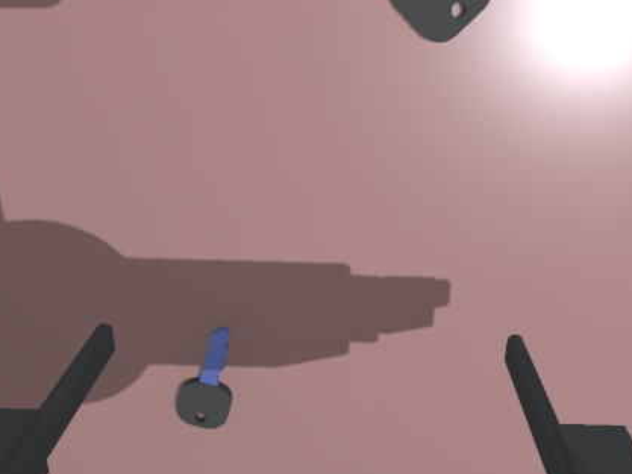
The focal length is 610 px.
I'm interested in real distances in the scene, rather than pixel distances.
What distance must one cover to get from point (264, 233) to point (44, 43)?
0.084 metres

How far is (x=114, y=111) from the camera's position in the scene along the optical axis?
183 millimetres

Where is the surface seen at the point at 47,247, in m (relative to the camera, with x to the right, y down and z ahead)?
(-0.085, 0.003, 0.202)

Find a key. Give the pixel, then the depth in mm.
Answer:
(208, 388), 216 mm

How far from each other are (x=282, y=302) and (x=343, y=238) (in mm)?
30

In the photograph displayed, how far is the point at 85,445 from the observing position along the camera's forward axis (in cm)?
23.2

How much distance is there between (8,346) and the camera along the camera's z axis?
0.217 meters

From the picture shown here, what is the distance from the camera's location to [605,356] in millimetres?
206

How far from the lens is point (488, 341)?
20.6 centimetres

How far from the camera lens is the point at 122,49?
0.176 metres

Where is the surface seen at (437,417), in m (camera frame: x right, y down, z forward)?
(0.043, 0.063, 0.219)

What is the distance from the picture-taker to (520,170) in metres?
0.182

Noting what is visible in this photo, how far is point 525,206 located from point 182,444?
0.146m

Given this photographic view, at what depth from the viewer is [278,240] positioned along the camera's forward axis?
0.643 ft
